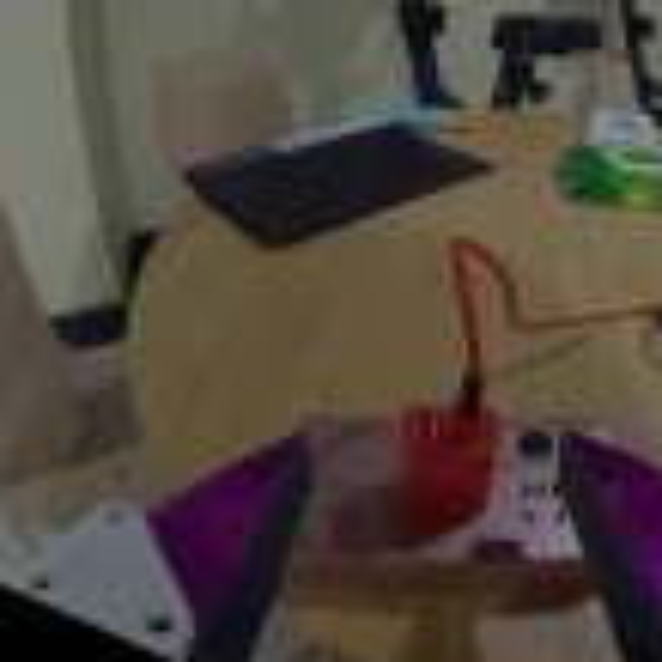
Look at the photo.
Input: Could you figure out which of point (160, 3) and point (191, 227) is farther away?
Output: Point (160, 3), it's more distant.
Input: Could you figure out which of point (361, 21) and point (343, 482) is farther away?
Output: Point (361, 21), it's more distant.
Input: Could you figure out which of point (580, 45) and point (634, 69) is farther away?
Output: Point (634, 69), it's more distant.
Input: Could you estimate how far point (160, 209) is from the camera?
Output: It's about 2.11 metres away.
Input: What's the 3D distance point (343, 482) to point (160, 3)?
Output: I get 1.94 metres.
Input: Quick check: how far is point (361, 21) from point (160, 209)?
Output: Just about 1.12 metres.
